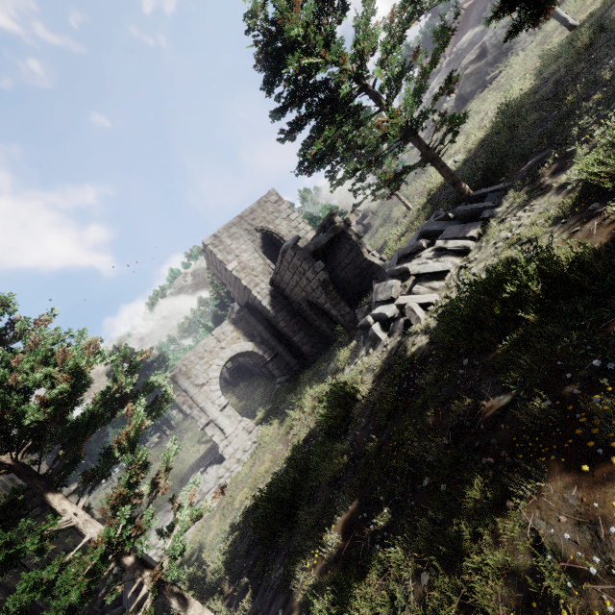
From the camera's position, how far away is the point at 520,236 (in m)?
6.37

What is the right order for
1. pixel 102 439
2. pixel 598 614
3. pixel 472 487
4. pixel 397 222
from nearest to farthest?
pixel 598 614
pixel 472 487
pixel 397 222
pixel 102 439

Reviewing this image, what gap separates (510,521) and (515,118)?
15366mm

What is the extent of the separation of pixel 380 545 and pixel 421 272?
21.8ft

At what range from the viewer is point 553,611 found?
2.21 m

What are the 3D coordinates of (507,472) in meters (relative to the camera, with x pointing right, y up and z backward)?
(2.08, -1.71, -3.20)

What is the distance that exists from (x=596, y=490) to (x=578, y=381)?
111cm

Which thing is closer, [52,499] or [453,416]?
[453,416]

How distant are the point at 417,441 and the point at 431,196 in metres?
16.5

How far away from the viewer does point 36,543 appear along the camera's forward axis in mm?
5258

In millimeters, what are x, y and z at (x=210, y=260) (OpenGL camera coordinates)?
(-6306, 3043, -20078)

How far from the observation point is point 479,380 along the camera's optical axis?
4.62 metres

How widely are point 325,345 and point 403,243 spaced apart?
7.31 m

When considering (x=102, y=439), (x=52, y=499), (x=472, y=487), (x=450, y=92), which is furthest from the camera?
(x=102, y=439)

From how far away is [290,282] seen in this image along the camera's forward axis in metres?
16.0

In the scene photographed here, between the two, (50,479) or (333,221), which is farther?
(333,221)

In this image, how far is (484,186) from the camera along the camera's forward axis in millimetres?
10508

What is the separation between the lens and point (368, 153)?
12.1 m

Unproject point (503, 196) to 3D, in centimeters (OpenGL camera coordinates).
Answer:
(562, 319, -884)

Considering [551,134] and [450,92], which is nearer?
[551,134]

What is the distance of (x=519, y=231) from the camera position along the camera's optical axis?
22.1 ft

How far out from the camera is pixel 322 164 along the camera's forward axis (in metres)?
11.3

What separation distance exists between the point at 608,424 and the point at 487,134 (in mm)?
19389
